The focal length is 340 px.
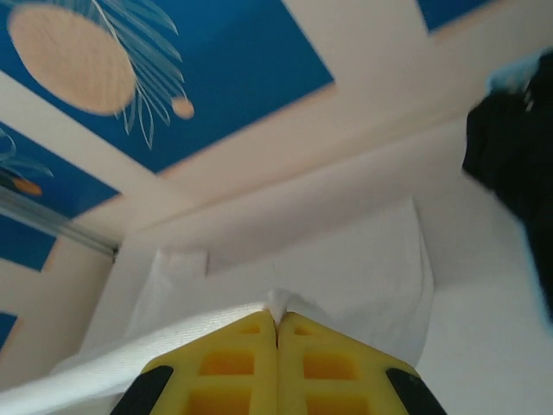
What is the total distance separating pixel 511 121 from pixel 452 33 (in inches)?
6.16

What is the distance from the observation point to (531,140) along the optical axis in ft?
0.906

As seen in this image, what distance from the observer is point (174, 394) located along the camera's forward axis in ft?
0.182

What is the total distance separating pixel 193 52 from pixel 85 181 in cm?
43.9

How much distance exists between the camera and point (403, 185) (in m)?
0.470

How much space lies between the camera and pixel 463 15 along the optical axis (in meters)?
0.379

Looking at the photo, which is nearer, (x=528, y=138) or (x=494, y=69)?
(x=528, y=138)

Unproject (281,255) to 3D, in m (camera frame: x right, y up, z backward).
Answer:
(0.010, -0.076, -0.543)

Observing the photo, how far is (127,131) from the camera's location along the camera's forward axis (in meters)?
0.593

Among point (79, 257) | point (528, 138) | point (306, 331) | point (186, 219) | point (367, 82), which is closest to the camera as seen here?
point (306, 331)

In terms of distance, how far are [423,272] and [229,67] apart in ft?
1.198

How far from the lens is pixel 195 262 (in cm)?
67.3

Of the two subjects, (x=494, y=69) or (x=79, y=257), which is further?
(x=79, y=257)

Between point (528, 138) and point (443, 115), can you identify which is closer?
point (528, 138)

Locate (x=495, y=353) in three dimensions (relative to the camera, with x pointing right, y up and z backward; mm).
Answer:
(207, -136, -315)

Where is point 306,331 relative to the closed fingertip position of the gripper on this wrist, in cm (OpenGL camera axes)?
(0.6, 0.5, 1.4)

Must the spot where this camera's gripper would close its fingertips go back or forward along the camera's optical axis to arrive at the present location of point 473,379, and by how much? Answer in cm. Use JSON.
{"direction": "forward", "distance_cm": 22.1}

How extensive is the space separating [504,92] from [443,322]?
0.800ft

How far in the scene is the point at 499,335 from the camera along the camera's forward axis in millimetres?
320

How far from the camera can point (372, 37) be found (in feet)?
1.348

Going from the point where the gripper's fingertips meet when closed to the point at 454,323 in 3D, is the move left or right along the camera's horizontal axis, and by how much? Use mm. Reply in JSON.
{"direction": "right", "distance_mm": 184}

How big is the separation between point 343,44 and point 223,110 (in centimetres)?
20.5

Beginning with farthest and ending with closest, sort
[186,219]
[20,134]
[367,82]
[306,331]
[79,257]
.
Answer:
[79,257] → [186,219] → [20,134] → [367,82] → [306,331]

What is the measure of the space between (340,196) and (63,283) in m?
0.761

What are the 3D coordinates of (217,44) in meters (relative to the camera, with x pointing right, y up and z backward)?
(-0.075, 0.212, -0.440)

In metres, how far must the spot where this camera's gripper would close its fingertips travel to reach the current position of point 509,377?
0.315

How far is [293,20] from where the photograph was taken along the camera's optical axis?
0.404 metres
